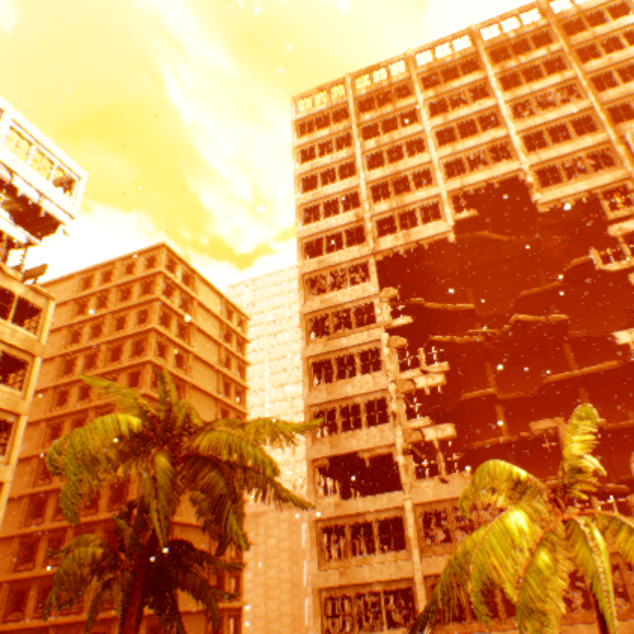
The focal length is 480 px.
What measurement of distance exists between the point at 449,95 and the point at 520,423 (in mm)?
23945

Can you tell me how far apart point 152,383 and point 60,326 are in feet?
43.1

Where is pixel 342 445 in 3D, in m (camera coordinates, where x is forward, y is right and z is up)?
(24.90, 1.44, -6.69)

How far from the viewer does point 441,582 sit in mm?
10663

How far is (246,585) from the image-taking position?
68926 mm

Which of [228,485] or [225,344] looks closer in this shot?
[228,485]

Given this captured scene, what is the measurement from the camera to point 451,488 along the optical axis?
2171cm

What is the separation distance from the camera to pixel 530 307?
31386 mm

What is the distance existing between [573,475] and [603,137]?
23650 millimetres

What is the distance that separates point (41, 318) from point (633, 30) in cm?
3922

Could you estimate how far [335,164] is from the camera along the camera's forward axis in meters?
35.2

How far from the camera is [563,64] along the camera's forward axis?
1224 inches

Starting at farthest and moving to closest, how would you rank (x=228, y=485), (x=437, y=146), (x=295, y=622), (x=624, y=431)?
(x=295, y=622) > (x=437, y=146) > (x=624, y=431) > (x=228, y=485)

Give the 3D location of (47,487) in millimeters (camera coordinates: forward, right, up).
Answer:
(38519, -20443, -13101)

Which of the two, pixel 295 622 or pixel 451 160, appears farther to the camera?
pixel 295 622

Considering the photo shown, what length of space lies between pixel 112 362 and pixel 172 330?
7176 mm

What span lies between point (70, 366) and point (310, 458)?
100 feet

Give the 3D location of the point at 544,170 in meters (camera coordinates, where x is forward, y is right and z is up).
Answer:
(28.99, 14.17, 9.04)

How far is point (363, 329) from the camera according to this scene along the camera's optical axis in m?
27.8

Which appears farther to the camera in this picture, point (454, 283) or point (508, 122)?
point (454, 283)

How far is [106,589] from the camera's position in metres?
14.9

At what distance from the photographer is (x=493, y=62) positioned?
35.6 meters

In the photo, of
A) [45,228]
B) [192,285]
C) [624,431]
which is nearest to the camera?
[624,431]
